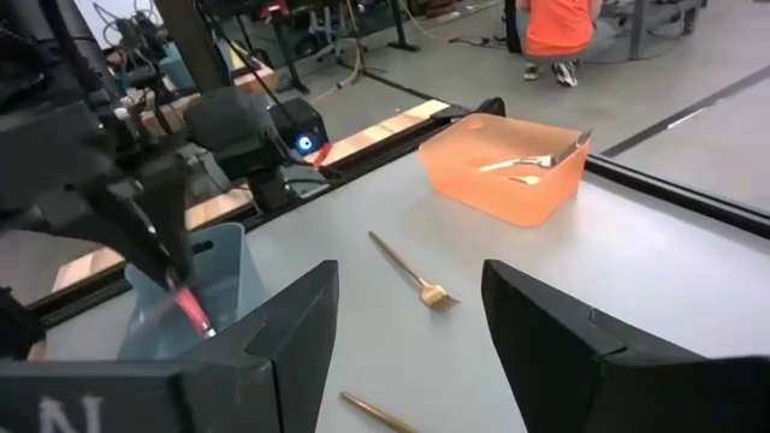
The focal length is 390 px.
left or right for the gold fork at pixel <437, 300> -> Easy: right.
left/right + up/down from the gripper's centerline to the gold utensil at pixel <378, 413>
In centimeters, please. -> Correction is 1.4 cm to the left and 20.8 cm down.
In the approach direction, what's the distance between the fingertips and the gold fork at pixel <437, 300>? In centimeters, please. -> 24.3 cm ahead.
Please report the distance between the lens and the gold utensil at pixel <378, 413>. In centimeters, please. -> Looks like 31.6 cm.
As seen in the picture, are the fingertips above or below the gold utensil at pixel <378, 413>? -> In the picture, the fingertips are above the gold utensil at pixel <378, 413>.
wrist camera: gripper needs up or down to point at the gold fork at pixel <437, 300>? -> It's down.
